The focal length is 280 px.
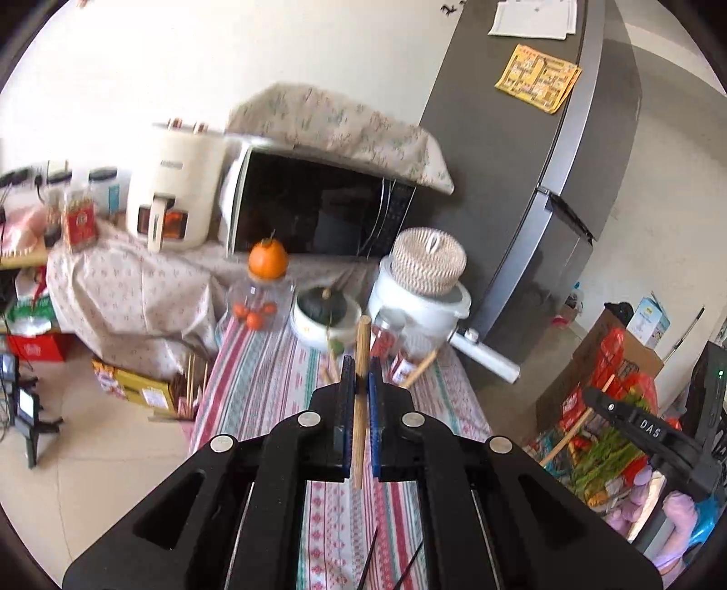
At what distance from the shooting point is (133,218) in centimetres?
47.7

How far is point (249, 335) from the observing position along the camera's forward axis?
0.57 metres

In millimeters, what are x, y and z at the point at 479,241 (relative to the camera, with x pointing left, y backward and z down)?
(-344, -769, -162)

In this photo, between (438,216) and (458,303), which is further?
(438,216)

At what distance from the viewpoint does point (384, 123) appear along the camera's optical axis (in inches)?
21.76

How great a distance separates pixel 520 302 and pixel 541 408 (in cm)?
70.5

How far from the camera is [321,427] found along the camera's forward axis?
0.07 metres

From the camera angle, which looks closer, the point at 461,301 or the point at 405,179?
the point at 461,301

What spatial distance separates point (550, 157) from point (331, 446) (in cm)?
80.6

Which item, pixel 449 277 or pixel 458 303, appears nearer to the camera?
pixel 449 277

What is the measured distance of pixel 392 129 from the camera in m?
0.57

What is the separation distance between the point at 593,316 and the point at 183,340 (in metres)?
3.17

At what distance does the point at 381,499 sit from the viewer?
35.9 cm

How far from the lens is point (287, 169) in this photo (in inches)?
21.17

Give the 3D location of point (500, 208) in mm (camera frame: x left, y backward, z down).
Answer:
(-389, -700, -248)

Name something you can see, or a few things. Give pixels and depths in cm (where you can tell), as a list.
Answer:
- woven lid [423, 291]: 57.3 cm
- striped tablecloth [273, 377]: 50.5 cm
- grey fridge [523, 159]: 61.8 cm
- green squash [325, 313]: 58.8 cm
- air fryer [173, 200]: 49.3 cm
- wooden chopstick [362, 336]

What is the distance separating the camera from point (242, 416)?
0.41 metres

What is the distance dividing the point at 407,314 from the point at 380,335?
8.3cm
